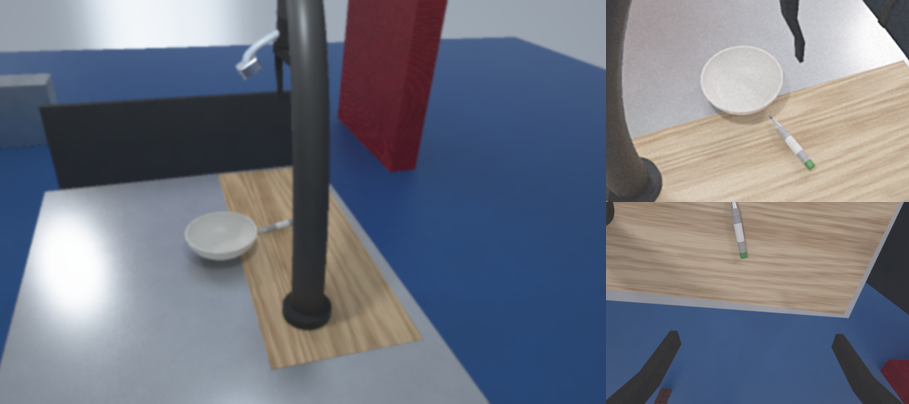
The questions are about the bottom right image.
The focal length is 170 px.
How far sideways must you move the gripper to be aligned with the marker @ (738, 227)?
35 mm to the left
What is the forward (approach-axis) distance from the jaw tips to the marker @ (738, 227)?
258 mm
